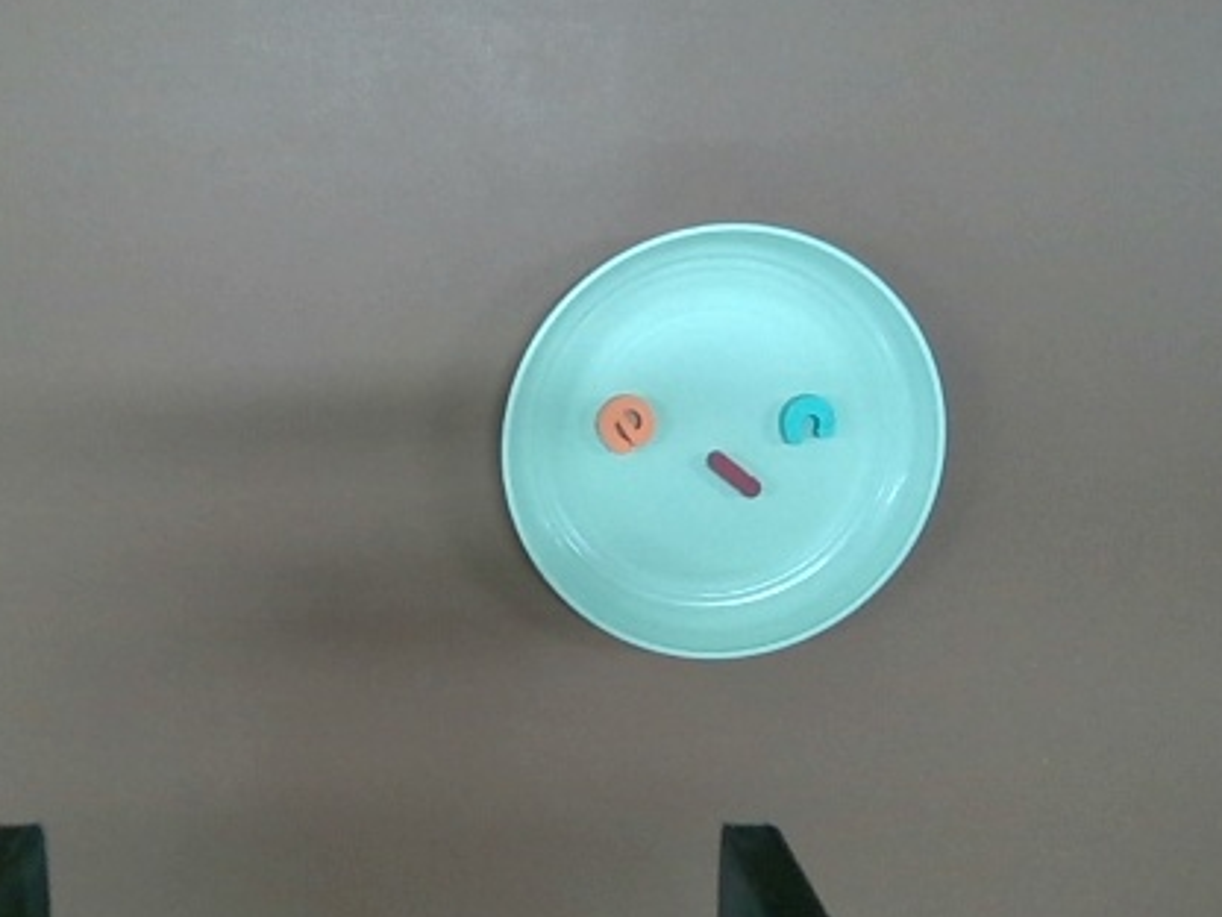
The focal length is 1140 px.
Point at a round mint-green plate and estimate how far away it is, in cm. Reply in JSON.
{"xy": [721, 324], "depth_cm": 51.0}
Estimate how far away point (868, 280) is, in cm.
48.7
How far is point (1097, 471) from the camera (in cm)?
53.3
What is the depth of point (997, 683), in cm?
55.2
